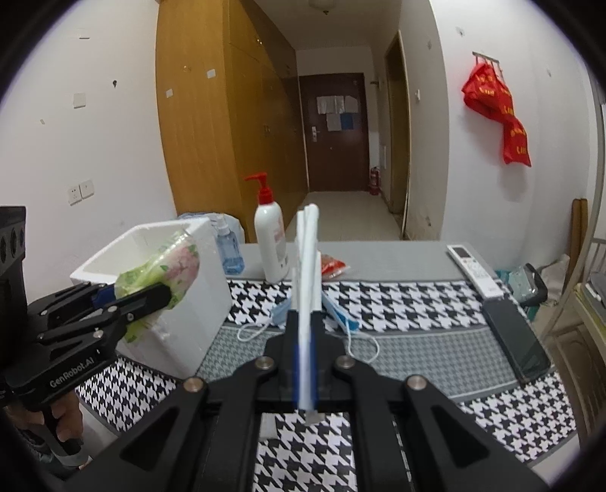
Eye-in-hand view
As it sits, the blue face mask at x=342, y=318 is 3.8 centimetres tall.
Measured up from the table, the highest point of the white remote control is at 2.0 centimetres.
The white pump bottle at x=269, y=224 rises 15.8 centimetres from the table.
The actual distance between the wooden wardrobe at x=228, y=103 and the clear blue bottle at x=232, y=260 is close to 119.9 centimetres.
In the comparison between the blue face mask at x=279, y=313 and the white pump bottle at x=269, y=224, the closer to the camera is the blue face mask.
